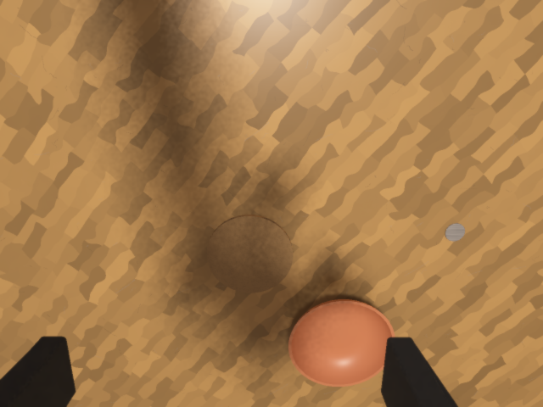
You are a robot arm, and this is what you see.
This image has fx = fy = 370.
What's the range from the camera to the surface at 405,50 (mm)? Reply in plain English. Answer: Maybe 313 mm.
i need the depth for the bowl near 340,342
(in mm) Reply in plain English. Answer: It's about 414 mm away.
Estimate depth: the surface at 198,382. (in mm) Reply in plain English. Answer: Depth: 439 mm.
